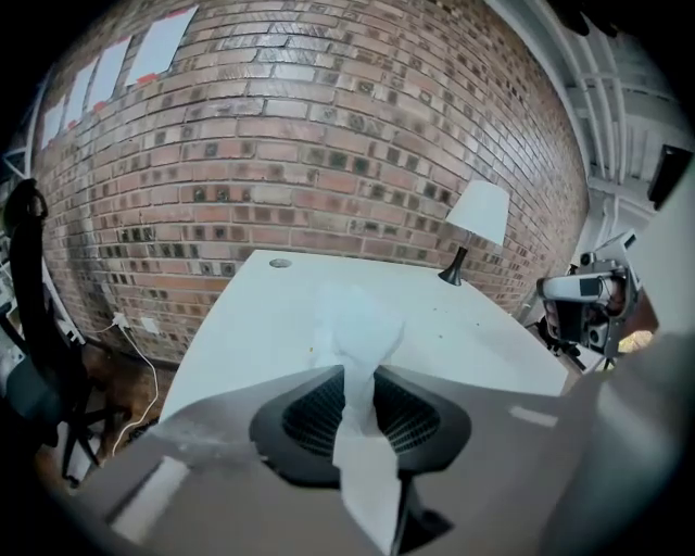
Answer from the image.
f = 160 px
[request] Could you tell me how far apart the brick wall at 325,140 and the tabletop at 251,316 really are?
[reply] 47.4 centimetres
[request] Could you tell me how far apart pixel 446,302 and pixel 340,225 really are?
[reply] 39.1 centimetres
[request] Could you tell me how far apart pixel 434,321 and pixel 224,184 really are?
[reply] 65.0 centimetres
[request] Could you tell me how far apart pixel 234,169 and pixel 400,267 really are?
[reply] 60.8 centimetres
